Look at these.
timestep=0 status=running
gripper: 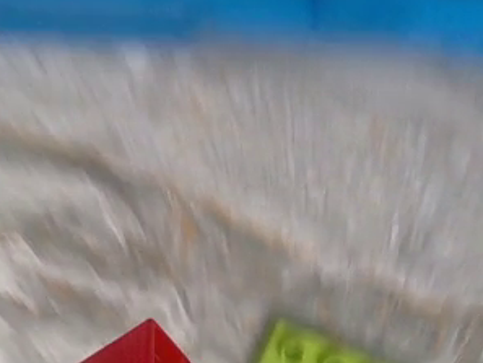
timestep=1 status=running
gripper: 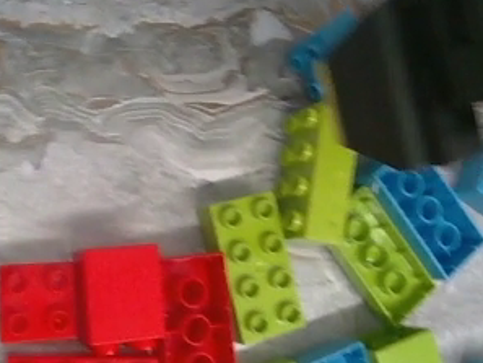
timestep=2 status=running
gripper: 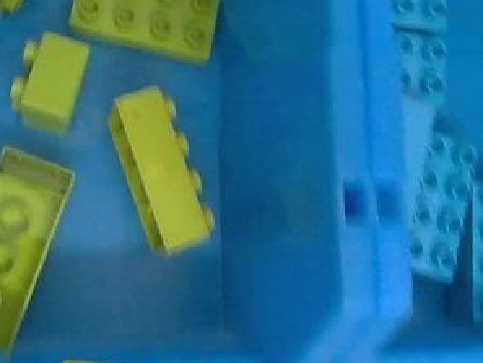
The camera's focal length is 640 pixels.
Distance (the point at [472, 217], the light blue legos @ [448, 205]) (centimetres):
1.2
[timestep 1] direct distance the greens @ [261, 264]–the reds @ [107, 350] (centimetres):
7.8
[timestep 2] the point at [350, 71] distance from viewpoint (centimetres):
19.6
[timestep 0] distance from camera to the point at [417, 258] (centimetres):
25.0
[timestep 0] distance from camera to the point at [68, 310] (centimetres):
22.2
